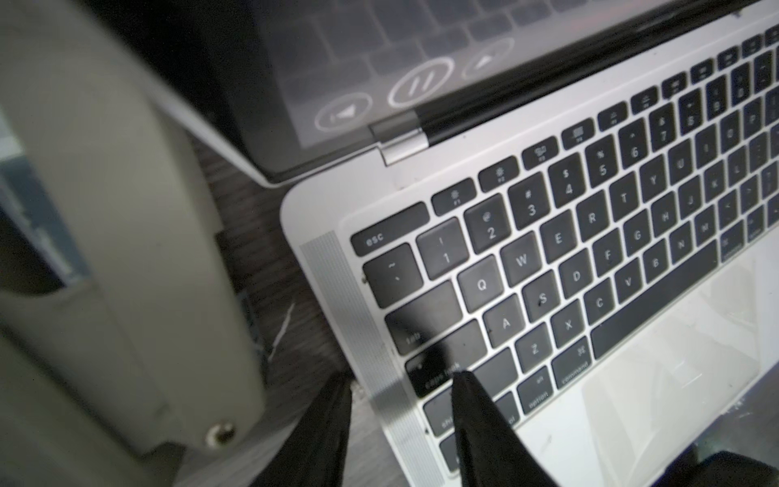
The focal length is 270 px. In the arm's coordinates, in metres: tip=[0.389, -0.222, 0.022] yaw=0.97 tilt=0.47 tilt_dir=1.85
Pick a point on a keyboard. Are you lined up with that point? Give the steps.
Keyboard: pixel (658, 197)
Spot straight below the gripper: (397, 388)
Error right in the picture: about 0.125 m
Error up in the picture: about 0.062 m
Picture right, in the arm's axes = (cos(yaw), sin(yaw)) = (cos(0.97), sin(0.97)) = (0.565, 0.825)
Picture up, in the arm's axes = (-sin(yaw), cos(yaw)) = (-0.825, 0.565)
Move = error right * picture right + error up * picture up = 0.125 * (0.565, 0.825) + 0.062 * (-0.825, 0.565) = (0.019, 0.138) m
Goal = tip + move = (0.389, -0.222) + (0.019, 0.138) = (0.408, -0.084) m
Distance to move = sqrt(0.019^2 + 0.138^2) = 0.139 m
Lined up (within 0.02 m)? 0.139 >= 0.02, so no
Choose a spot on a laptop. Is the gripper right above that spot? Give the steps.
Laptop: pixel (528, 156)
Spot straight below the gripper: (397, 388)
Error right in the picture: about 0.049 m
Error up in the picture: about 0.076 m
Picture right, in the arm's axes = (cos(yaw), sin(yaw)) = (cos(0.97), sin(0.97)) = (0.565, 0.825)
Picture up, in the arm's axes = (-sin(yaw), cos(yaw)) = (-0.825, 0.565)
Move = error right * picture right + error up * picture up = 0.049 * (0.565, 0.825) + 0.076 * (-0.825, 0.565) = (-0.035, 0.083) m
Goal = tip + move = (0.389, -0.222) + (-0.035, 0.083) = (0.354, -0.139) m
Distance to move = sqrt((-0.035)^2 + 0.083^2) = 0.090 m
Lined up (within 0.02 m)? 0.090 >= 0.02, so no
